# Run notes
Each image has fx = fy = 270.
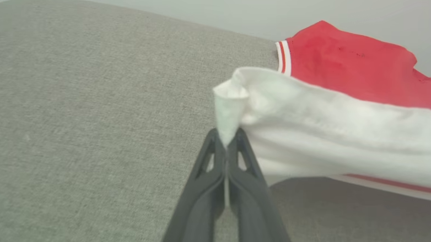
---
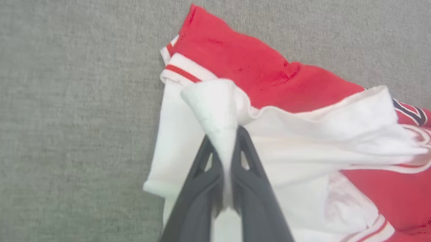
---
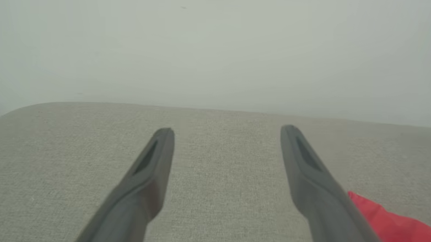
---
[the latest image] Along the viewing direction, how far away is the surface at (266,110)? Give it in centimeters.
~71.0 centimeters
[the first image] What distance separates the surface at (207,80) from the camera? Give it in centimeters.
~27.7 centimeters
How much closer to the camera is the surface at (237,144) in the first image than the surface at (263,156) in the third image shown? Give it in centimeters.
28.3 centimeters
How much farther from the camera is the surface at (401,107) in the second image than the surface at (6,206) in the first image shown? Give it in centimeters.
5.5 centimeters
